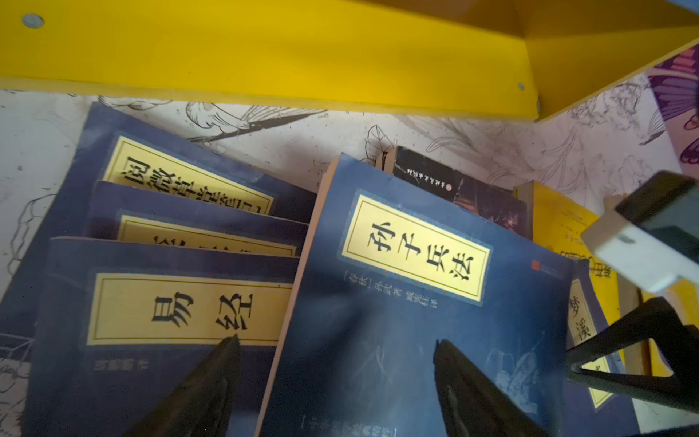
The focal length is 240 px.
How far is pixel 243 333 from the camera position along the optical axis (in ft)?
0.416

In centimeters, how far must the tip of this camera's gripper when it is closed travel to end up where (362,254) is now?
4.7

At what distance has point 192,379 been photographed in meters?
0.072

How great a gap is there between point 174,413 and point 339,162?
103mm

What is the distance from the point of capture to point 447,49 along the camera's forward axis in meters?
0.261

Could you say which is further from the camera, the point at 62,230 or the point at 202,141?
the point at 202,141

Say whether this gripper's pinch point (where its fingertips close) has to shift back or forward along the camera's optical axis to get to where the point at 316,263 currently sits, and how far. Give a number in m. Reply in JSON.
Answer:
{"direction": "forward", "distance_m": 0.025}

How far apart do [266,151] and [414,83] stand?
0.516 feet

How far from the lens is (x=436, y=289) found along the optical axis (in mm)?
137

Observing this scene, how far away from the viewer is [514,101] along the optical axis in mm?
280

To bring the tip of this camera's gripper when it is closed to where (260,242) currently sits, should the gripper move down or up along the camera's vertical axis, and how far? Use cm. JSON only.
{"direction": "up", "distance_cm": 3.5}

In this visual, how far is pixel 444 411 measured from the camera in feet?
0.282

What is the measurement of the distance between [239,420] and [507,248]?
0.177 metres

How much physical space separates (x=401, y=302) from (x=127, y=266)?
0.441 feet

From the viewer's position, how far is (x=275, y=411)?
0.104 m

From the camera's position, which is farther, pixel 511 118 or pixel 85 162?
pixel 511 118

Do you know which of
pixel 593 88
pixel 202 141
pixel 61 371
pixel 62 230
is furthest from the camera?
pixel 593 88

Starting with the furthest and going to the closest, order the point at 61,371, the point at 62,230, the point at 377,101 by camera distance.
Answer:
the point at 377,101 > the point at 62,230 > the point at 61,371

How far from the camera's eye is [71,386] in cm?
10.7

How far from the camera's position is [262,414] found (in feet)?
0.340

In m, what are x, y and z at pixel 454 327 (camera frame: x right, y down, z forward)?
(0.067, 0.060, 0.138)

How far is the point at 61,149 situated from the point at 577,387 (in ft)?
1.329

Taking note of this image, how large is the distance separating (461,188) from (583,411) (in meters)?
0.193

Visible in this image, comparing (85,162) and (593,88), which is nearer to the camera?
(85,162)

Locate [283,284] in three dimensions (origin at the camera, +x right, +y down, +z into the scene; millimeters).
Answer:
(-28, 36, 133)

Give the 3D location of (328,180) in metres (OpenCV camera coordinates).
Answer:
(-0.004, -0.016, 0.126)

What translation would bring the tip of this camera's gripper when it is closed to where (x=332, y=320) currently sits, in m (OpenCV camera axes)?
(-0.001, -0.003, 0.024)
